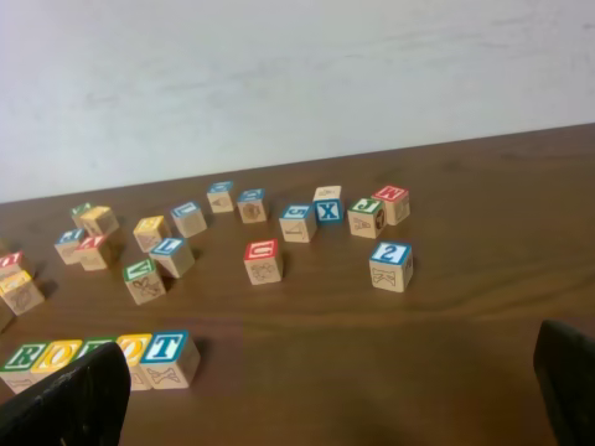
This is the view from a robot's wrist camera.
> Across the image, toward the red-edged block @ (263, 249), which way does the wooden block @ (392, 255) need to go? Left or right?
left
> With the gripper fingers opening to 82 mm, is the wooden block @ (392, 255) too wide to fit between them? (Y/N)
N
